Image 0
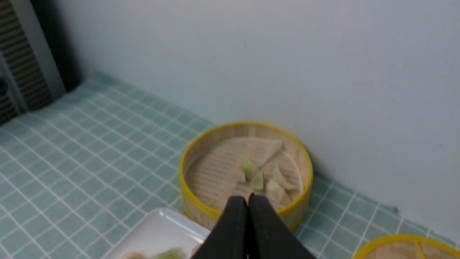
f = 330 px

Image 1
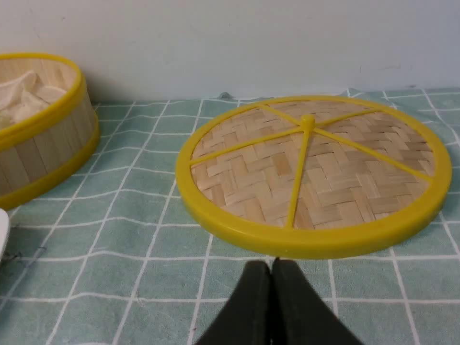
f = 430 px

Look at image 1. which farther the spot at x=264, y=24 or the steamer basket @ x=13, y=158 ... spot at x=264, y=24
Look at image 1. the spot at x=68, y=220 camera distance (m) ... 0.400
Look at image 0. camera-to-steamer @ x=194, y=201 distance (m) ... 0.572
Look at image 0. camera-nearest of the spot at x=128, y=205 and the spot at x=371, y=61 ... spot at x=371, y=61
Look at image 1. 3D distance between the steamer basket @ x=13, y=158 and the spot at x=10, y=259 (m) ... 0.096
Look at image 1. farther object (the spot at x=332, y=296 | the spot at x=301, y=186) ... spot at x=301, y=186
